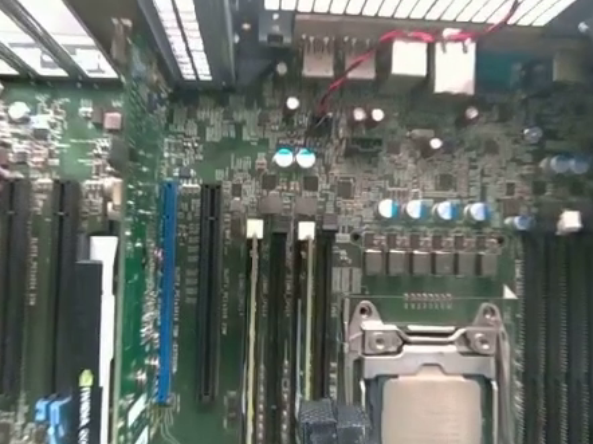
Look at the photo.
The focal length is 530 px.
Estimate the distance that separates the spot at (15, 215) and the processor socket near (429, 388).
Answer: roughly 187mm
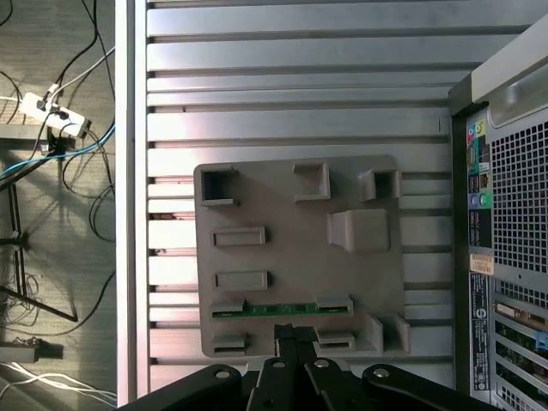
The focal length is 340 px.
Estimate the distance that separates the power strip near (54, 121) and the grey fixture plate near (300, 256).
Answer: roughly 1225mm
